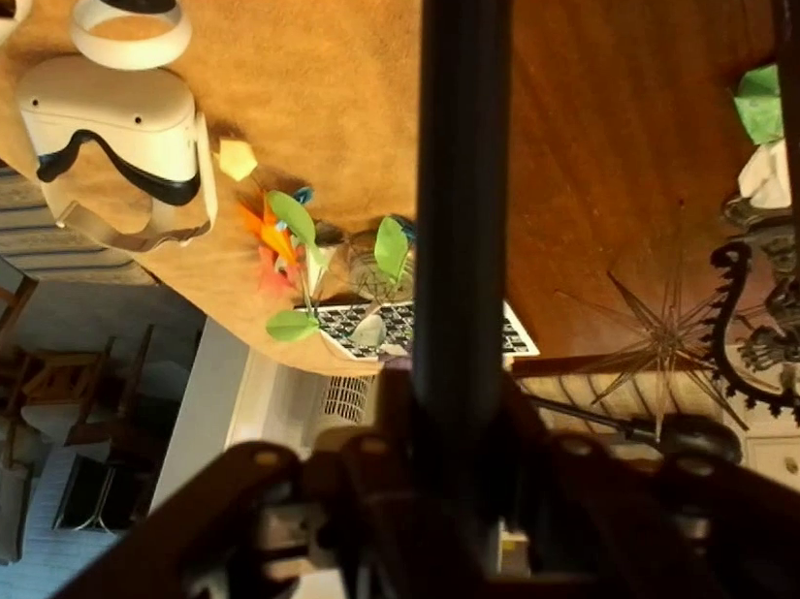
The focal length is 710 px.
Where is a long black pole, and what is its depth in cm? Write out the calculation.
Location: (463, 210)
Opposite edges: (417, 210), (507, 212)
Apparent size = sqrt((507 - 417)^2 + (212 - 210)^2) = 90 px
Physical size ≈ 1.7 cm
Distance from the camera = focal length * physical size / apparent size = 710 * 1.7 / 90 = 13.4 cm
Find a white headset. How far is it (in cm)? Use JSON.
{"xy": [114, 122], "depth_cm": 61.3}
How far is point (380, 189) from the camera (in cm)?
74.1
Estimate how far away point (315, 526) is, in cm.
11.8
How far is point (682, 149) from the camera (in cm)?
62.7
